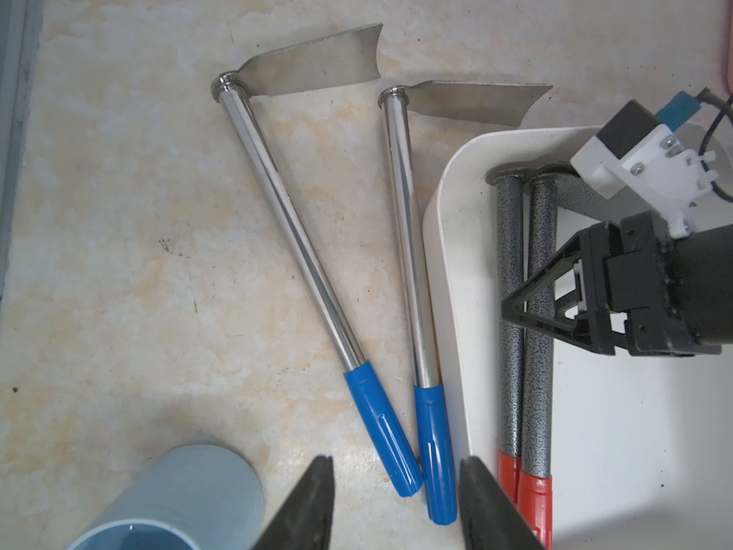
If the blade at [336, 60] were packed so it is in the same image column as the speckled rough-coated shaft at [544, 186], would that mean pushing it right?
Yes

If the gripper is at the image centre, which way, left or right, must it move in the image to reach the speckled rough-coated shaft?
Right

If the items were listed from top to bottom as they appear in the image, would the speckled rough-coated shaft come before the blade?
No

